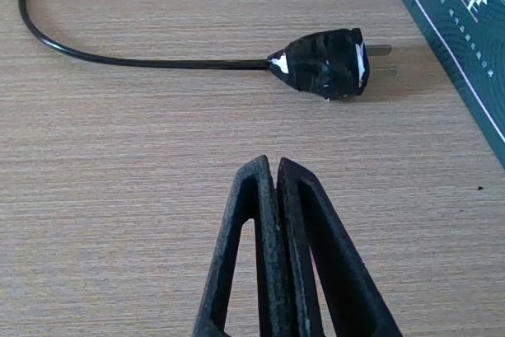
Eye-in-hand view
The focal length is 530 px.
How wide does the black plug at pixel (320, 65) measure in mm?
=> 30 mm
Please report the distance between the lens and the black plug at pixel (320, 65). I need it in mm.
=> 254 mm
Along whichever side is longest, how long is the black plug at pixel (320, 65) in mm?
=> 47 mm
